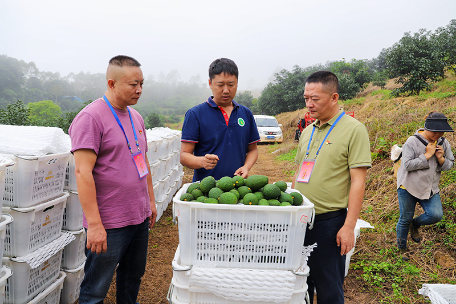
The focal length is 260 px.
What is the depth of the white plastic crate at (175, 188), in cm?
683.2
